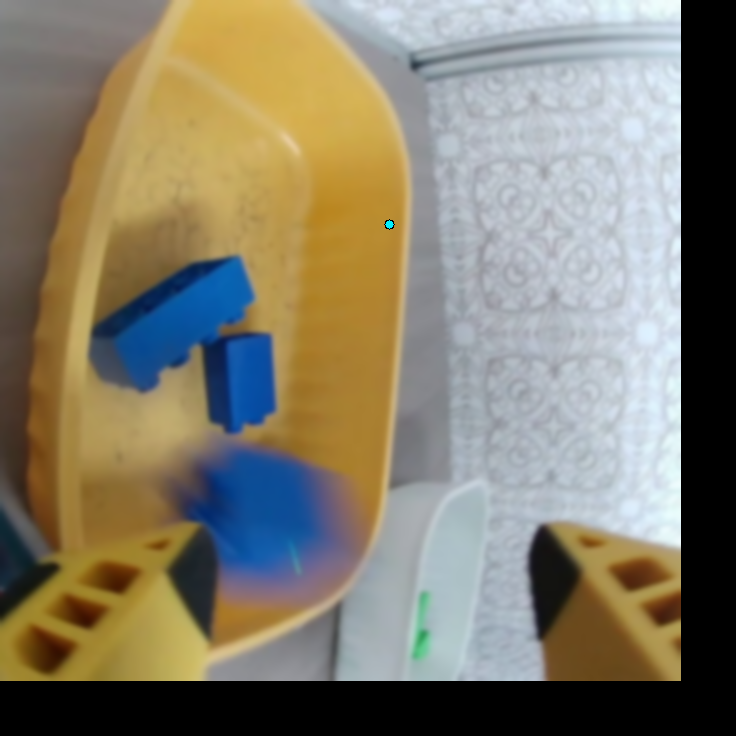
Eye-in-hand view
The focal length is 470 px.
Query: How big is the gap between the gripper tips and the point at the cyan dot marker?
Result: 7.1in
